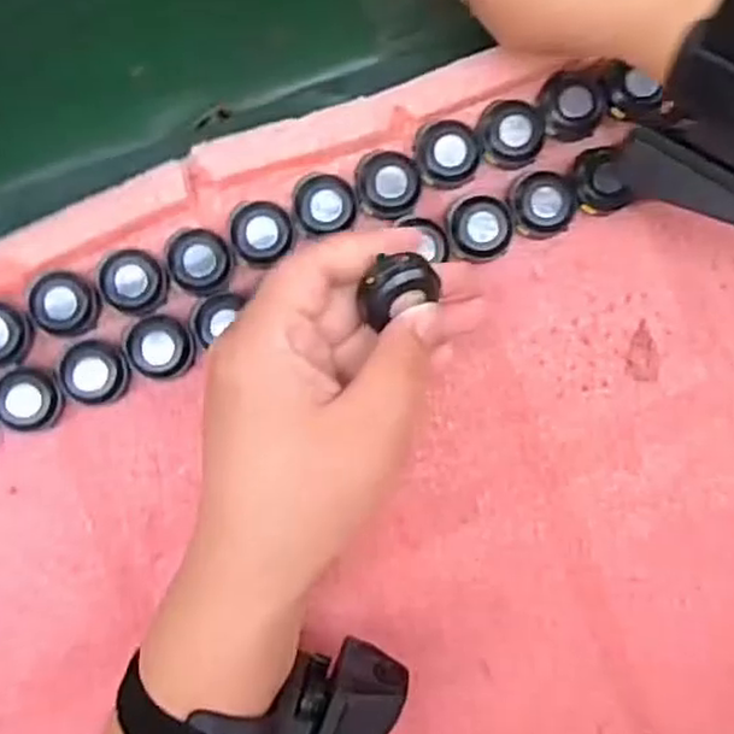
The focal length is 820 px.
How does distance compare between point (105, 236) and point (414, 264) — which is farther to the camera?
point (105, 236)

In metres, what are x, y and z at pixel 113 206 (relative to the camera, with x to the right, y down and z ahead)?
(-0.110, -0.070, 0.354)

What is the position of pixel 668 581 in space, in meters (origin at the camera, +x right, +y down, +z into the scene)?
(0.138, 0.098, 0.379)

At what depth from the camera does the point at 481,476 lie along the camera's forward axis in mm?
374

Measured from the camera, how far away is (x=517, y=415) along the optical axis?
378 mm

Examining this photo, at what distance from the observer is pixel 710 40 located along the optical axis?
0.909ft

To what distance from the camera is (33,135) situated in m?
0.735

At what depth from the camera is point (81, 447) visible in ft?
1.185

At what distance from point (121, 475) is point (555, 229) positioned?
0.733 feet

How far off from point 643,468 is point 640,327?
6.5 centimetres

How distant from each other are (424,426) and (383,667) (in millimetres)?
110

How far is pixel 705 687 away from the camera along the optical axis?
377 mm

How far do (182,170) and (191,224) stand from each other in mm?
24

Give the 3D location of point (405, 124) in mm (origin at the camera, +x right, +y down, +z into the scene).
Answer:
(17, -109, 372)

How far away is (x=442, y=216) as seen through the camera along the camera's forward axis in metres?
0.375

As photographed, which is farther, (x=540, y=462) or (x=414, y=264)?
(x=540, y=462)

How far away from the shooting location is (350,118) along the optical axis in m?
0.369

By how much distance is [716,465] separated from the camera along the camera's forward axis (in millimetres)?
384

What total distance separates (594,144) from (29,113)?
1.797ft

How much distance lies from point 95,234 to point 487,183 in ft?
0.578
